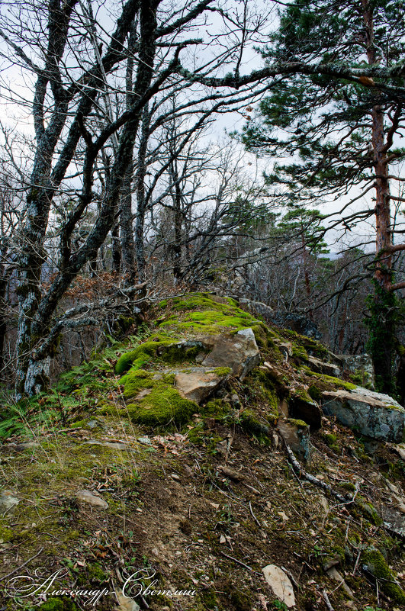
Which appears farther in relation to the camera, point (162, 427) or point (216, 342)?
point (216, 342)

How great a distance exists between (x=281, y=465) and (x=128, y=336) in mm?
4324

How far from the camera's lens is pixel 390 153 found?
9312mm

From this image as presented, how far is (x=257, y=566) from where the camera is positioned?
1.97 m

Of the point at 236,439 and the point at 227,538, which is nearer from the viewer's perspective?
the point at 227,538

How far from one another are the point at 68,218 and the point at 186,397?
3.71 m

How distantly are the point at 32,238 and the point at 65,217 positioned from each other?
1.55 metres

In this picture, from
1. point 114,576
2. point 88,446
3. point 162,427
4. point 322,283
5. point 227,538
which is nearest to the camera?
point 114,576

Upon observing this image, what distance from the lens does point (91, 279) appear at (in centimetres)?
862

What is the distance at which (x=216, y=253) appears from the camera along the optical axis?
14.6m

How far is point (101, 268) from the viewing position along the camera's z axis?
11180 mm

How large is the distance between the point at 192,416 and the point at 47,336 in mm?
3793

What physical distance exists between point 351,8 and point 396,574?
11.7m

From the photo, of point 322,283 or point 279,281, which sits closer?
point 279,281

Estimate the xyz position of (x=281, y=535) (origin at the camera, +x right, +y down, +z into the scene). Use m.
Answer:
(0.58, 1.69, 2.30)

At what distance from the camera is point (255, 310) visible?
440 inches

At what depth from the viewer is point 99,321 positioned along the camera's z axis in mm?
6105

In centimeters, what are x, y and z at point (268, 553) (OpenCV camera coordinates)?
(44, 168, 211)

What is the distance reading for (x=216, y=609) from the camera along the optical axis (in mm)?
1611

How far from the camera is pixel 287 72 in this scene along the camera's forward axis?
12.7ft

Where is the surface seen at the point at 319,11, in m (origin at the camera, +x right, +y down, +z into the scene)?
(2.59, -6.50, 6.89)

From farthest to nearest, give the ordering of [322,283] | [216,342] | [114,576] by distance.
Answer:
[322,283] → [216,342] → [114,576]

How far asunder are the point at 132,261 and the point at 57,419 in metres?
5.62
